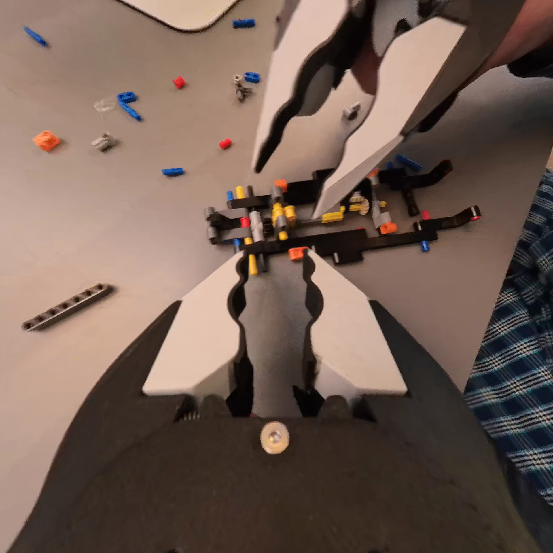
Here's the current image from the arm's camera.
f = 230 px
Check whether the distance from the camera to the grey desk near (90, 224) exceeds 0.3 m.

No

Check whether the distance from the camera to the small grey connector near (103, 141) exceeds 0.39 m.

No

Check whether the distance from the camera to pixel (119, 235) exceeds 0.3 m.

No

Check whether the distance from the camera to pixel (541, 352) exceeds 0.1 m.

Yes

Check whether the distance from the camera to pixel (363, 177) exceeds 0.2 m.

No

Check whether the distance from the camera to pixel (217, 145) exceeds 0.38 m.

No

